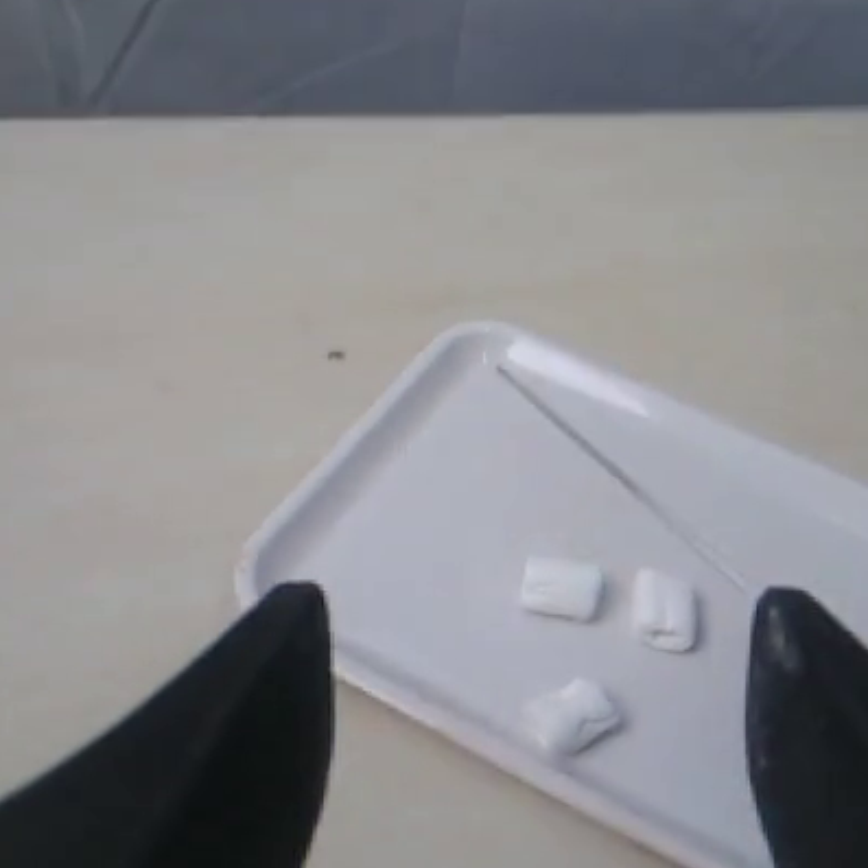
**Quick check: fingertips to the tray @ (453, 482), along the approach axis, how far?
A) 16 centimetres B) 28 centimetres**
B

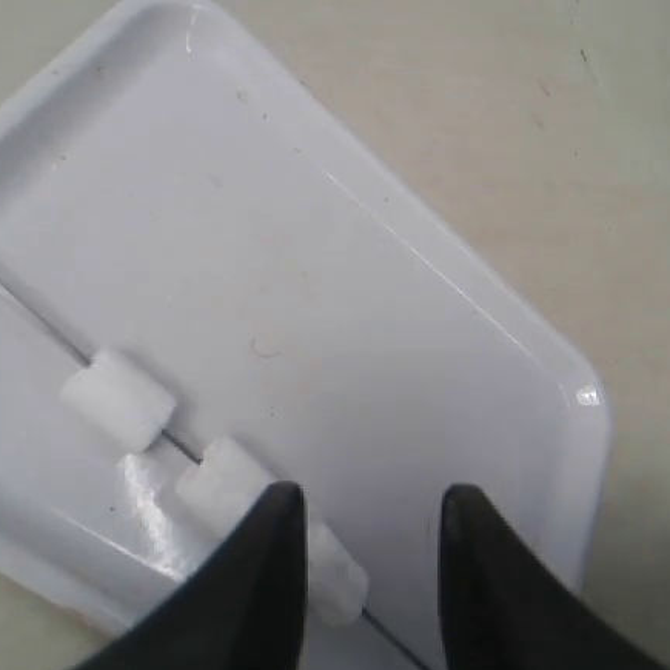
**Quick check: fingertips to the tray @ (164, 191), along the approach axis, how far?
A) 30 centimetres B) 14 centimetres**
B

